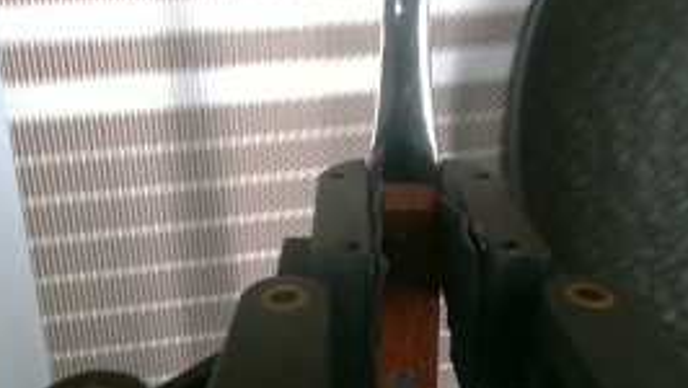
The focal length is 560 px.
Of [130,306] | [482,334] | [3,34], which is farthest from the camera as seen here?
[130,306]

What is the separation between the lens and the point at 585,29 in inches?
7.00

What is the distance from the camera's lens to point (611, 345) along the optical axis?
0.201ft

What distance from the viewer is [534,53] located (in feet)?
0.559

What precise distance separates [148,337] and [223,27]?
0.342ft

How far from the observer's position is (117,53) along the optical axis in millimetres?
169

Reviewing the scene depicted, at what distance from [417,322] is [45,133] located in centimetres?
13.5

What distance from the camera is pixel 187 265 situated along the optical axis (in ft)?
0.612

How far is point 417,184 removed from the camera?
3.87 inches

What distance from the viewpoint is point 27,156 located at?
171 mm

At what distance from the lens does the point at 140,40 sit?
0.556ft

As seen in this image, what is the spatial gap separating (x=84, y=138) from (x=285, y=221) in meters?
0.068

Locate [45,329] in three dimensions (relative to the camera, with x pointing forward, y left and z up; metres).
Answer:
(0.183, 0.096, -0.043)

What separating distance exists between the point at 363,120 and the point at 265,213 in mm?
45

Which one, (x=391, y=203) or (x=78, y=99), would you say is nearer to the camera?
(x=391, y=203)

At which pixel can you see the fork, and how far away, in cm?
[402,29], 9.1 cm

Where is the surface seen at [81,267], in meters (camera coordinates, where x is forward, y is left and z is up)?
(0.181, 0.083, -0.023)

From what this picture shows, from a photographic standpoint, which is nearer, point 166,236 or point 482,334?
point 482,334
